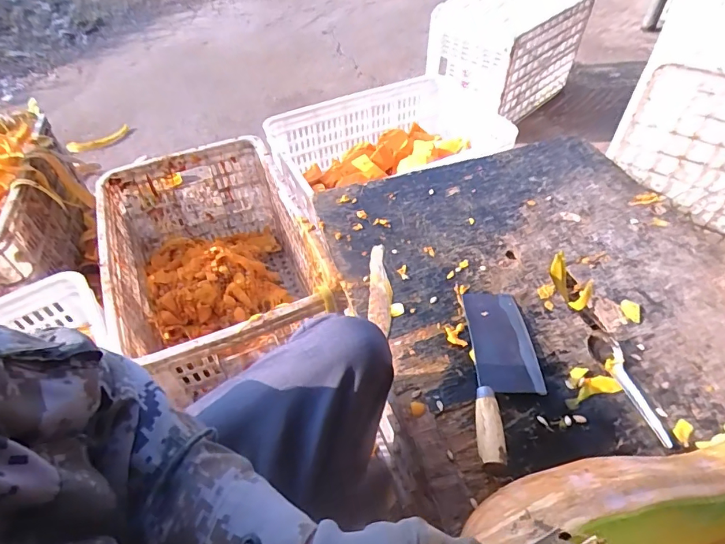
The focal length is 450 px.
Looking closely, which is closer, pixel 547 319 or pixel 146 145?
pixel 547 319

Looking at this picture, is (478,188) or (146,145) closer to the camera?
(478,188)

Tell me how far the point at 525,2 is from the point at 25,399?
1664 millimetres

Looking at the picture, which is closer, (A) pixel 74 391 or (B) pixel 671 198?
(A) pixel 74 391

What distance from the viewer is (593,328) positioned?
26.02 inches

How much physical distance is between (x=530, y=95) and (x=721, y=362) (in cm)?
124.1

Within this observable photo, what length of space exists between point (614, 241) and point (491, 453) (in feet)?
1.564

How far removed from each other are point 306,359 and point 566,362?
381mm

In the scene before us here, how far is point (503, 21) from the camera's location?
1.398 meters

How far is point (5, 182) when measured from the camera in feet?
3.273

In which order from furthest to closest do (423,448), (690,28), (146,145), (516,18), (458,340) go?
(146,145), (516,18), (690,28), (458,340), (423,448)

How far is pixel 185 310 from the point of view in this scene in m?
0.982

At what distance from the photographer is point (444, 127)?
1.381 m

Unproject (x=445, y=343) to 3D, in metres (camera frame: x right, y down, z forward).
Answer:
(0.120, 0.104, 0.647)

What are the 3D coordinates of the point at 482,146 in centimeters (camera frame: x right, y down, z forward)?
(37.4, -39.2, 139.3)

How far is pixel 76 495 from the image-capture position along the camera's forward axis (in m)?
0.273

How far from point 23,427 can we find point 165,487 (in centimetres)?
10.6

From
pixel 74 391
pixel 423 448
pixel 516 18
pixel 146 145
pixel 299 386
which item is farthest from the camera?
pixel 146 145

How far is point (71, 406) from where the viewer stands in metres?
0.300

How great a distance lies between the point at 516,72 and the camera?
1.418 metres

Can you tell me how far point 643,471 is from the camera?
1.299 feet

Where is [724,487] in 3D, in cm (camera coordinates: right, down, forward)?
(32.4, 19.3, 40.0)

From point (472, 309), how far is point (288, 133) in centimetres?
74.1
